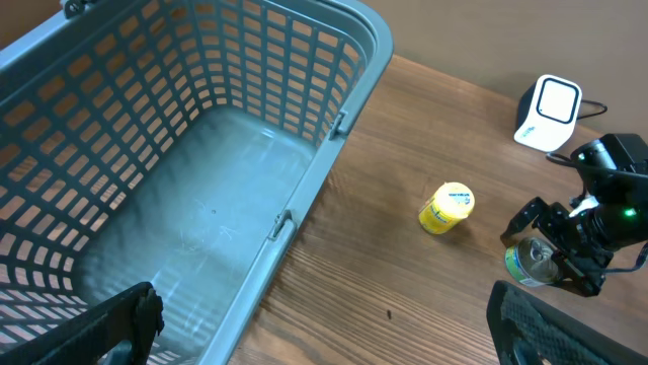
Estimate the distance from the camera to the white barcode scanner. Give it in millimetres. Leave out the unit.
=> 626
The tin can at pixel [447, 209] — depth? Give it in millimetres. Leave out the unit.
=> 477
Any idea how wide the tin can at pixel [447, 209] is? Give it in millimetres. Leave out the unit.
=> 52
